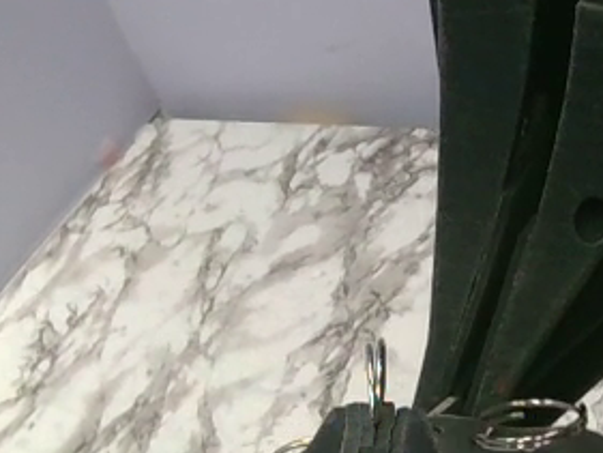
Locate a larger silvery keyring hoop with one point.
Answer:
(531, 424)

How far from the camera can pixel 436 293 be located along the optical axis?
0.600ft

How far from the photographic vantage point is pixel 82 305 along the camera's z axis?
81.3 centimetres

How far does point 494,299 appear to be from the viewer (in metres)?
0.177

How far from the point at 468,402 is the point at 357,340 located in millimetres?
499

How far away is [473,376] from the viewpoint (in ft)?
0.590

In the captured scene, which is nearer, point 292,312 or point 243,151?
point 292,312

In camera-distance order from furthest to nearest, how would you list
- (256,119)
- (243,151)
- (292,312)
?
(256,119) → (243,151) → (292,312)

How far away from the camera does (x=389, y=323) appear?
26.76 inches

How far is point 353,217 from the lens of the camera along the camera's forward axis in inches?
31.33

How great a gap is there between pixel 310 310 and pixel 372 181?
17.0 cm

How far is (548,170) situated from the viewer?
0.567 feet

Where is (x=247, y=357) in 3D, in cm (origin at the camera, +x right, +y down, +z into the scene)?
(-4.3, 10.8, 69.8)

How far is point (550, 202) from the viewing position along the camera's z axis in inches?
6.50

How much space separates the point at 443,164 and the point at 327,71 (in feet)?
2.483

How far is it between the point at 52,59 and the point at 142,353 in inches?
13.77

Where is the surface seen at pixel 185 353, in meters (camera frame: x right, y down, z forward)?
(-0.096, 0.108, 0.724)

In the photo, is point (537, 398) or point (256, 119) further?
point (256, 119)
